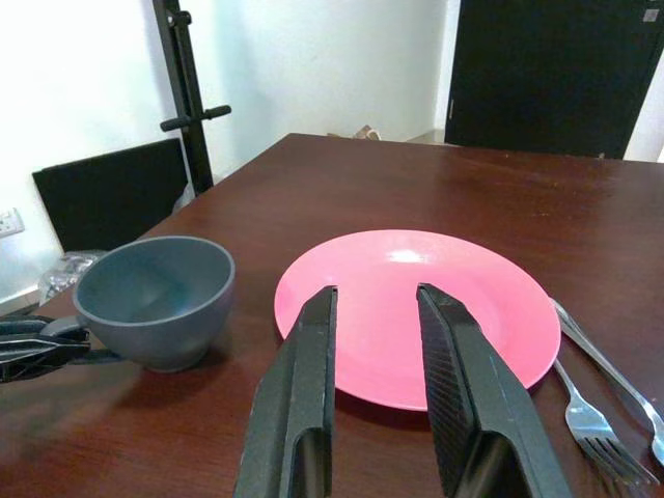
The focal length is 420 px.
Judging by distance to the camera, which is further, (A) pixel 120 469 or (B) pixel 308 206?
(B) pixel 308 206

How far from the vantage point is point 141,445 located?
0.25 m

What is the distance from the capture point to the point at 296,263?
14.87 inches

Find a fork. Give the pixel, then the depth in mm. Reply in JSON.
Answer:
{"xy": [586, 406], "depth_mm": 263}

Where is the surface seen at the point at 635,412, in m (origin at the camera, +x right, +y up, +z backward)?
(0.193, -0.107, -0.261)

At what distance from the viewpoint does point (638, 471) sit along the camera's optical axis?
9.03 inches

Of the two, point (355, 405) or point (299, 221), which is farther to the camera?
point (299, 221)

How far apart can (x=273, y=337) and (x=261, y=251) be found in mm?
135

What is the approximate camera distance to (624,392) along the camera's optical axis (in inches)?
10.82

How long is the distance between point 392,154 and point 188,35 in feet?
2.02

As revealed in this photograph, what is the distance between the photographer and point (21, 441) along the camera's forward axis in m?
0.25

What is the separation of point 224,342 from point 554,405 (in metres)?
0.24

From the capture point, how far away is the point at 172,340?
10.17 inches

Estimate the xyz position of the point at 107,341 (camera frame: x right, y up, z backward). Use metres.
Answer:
(-0.140, -0.060, -0.253)

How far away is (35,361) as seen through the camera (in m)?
0.23

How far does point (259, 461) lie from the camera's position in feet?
0.20

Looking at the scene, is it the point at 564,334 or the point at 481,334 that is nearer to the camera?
the point at 481,334
